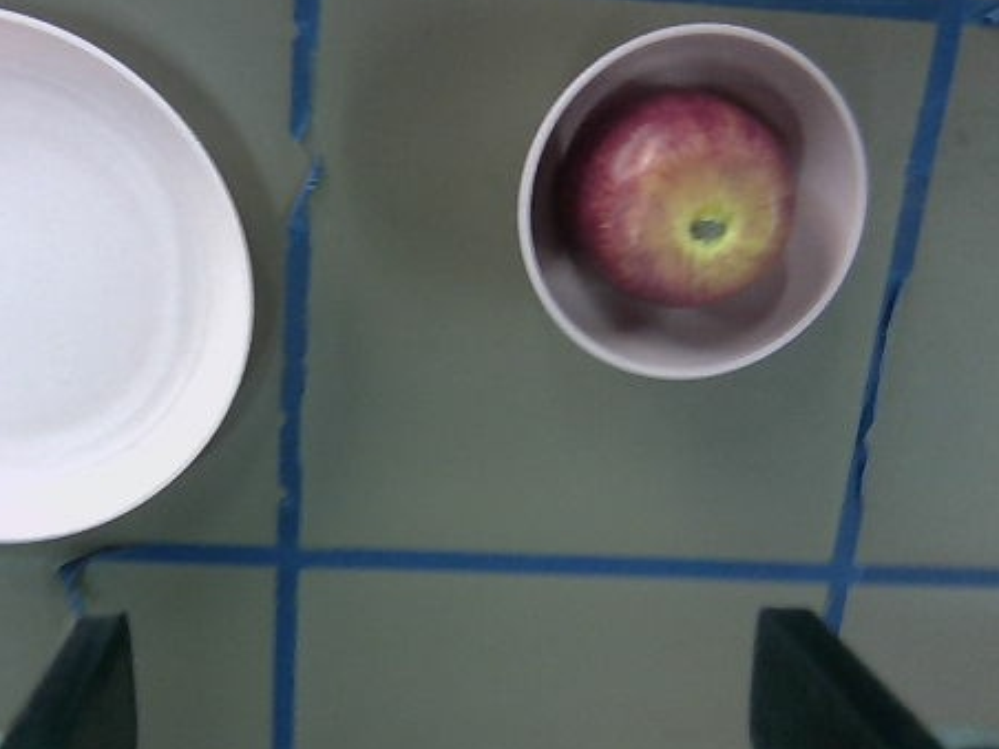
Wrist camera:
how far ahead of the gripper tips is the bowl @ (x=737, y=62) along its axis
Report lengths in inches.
9.0 inches.

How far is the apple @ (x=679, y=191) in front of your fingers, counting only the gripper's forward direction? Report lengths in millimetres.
195 millimetres.

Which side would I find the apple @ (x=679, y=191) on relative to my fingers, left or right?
Right.

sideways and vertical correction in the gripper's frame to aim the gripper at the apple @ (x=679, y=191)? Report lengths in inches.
Right by 3.4 inches, up by 2.5 inches.

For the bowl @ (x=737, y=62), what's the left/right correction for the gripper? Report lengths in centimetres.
Right by 11.2 centimetres.

